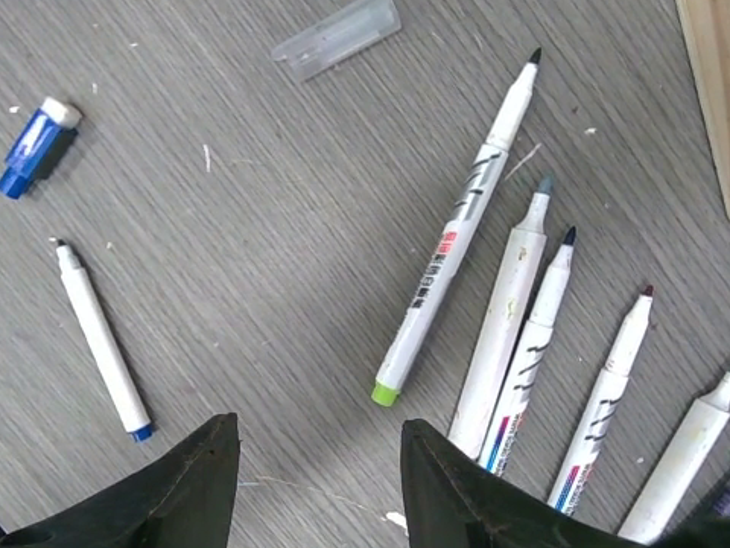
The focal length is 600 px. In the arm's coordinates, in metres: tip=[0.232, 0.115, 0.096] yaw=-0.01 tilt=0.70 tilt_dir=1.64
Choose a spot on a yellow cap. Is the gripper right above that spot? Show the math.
Yellow cap: at (384, 396)
Where the gripper would land: (336, 366)
Error right in the image ≈ 0.019 m
Error up in the image ≈ -0.010 m
Image right, in the arm's axes = (cos(yaw), sin(yaw)) = (cos(-0.01), sin(-0.01)) = (1.000, -0.010)
Image up, in the arm's axes = (-sin(yaw), cos(yaw)) = (0.010, 1.000)
Move = error right × image right + error up × image up = 0.019 × (1.000, -0.010) + (-0.010) × (0.010, 1.000) = (0.019, -0.010) m
Target = tip + move = (0.232, 0.115) + (0.019, -0.010) = (0.251, 0.105) m
Length of the move = √(0.019² + (-0.010)²) = 0.021 m
Lined up (within 0.02 m)? 0.021 ≥ 0.02, so no
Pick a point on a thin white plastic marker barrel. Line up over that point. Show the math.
Thin white plastic marker barrel: at (707, 416)
Where the gripper would land: (336, 366)
Error right in the image ≈ 0.137 m
Error up in the image ≈ -0.015 m
Image right, in the arm's axes = (cos(yaw), sin(yaw)) = (cos(-0.01), sin(-0.01)) = (1.000, -0.010)
Image up, in the arm's axes = (-sin(yaw), cos(yaw)) = (0.010, 1.000)
Move = error right × image right + error up × image up = 0.137 × (1.000, -0.010) + (-0.015) × (0.010, 1.000) = (0.137, -0.016) m
Target = tip + move = (0.232, 0.115) + (0.137, -0.016) = (0.369, 0.099) m
Length of the move = √(0.137² + (-0.016)²) = 0.138 m
Lined up to begin with (within 0.02 m)? 0.138 ≥ 0.02, so no
